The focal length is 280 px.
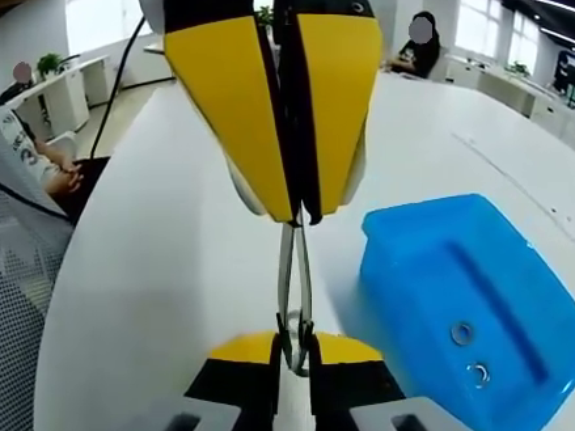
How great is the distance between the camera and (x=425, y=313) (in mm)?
121

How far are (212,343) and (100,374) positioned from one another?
8.4cm

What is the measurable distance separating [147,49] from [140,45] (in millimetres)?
3766

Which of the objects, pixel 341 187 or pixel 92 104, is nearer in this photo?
pixel 341 187

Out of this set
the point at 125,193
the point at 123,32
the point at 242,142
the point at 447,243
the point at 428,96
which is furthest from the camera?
the point at 123,32

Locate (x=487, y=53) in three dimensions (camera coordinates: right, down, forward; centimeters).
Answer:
(385.5, -314.4, 362.2)

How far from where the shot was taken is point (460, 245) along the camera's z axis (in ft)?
0.69

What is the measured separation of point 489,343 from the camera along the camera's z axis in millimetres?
142

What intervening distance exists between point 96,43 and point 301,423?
5.07m

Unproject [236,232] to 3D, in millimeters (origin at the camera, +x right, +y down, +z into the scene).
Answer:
(-43, 15, 233)

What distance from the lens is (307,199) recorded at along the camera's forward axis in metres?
0.07

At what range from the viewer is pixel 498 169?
33.8 cm

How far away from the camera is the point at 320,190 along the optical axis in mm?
61

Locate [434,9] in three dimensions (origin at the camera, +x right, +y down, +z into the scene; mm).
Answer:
(2311, -3288, 3051)

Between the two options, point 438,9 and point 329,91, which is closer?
point 329,91

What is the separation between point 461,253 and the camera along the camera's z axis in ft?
0.68

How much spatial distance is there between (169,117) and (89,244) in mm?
325

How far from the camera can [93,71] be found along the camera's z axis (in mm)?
2855

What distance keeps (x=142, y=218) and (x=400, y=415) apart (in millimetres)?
261

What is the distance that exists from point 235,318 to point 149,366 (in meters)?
0.07

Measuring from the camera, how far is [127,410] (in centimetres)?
11.3

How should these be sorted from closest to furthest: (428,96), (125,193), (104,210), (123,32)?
(104,210) < (125,193) < (428,96) < (123,32)

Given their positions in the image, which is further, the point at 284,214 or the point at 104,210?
the point at 104,210
